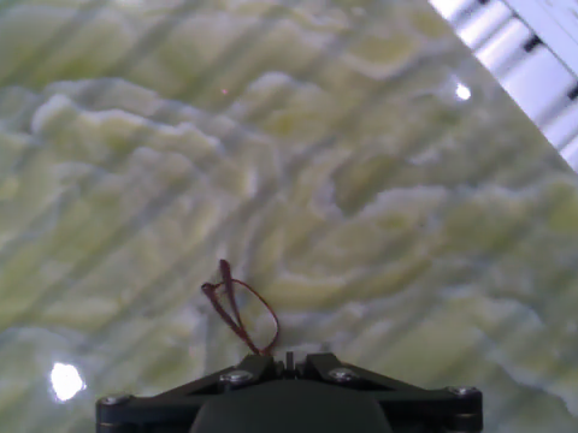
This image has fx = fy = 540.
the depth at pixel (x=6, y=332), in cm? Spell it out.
Thirty-five centimetres
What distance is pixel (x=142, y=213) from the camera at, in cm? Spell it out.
Thirty-five centimetres
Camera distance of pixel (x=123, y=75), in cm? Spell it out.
Thirty-four centimetres
